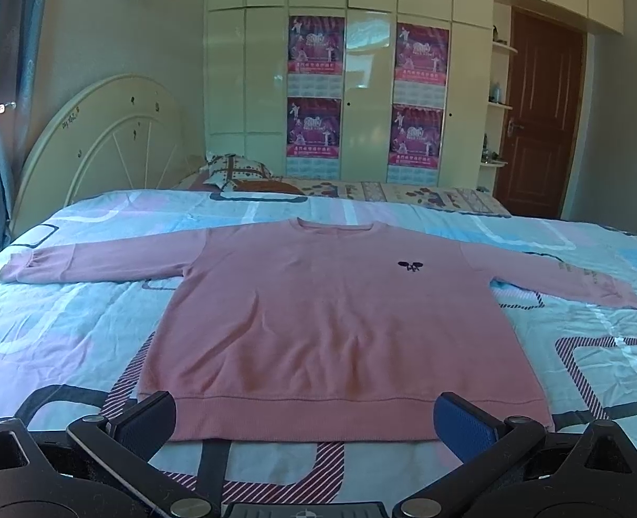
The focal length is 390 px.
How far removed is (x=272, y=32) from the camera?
2471 millimetres

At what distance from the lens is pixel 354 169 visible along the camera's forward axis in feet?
9.55

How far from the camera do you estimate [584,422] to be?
34.8cm

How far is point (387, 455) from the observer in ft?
1.06

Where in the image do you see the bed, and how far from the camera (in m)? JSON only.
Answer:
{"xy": [18, 326], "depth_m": 0.453}

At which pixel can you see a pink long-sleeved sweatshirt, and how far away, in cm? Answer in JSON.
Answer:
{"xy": [327, 316], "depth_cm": 53.2}

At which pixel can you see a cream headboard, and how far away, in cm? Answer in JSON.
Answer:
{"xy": [107, 142], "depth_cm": 138.4}

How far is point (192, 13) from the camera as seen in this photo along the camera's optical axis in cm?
219.6

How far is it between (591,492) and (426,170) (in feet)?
10.01

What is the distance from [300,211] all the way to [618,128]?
334.4 centimetres

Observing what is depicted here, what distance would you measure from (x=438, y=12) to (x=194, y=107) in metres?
1.88

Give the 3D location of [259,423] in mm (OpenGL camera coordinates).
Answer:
(-57, -158, -353)

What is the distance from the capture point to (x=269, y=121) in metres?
2.77

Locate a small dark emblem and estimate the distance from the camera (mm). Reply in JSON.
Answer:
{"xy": [410, 267], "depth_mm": 682}

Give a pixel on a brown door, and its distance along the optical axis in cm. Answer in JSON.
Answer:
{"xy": [543, 116], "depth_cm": 309.1}

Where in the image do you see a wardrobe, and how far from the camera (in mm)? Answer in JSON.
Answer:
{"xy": [359, 69], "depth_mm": 2596}

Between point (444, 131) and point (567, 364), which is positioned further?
point (444, 131)

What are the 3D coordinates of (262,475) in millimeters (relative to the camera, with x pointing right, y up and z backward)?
(-48, -186, -300)

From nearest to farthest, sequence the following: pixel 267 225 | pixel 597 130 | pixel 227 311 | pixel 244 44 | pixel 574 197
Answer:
pixel 227 311 → pixel 267 225 → pixel 244 44 → pixel 597 130 → pixel 574 197

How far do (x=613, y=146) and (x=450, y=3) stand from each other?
6.175 ft

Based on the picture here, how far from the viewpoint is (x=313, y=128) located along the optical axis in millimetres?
2790

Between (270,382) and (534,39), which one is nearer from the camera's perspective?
(270,382)

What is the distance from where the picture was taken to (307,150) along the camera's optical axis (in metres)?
2.86
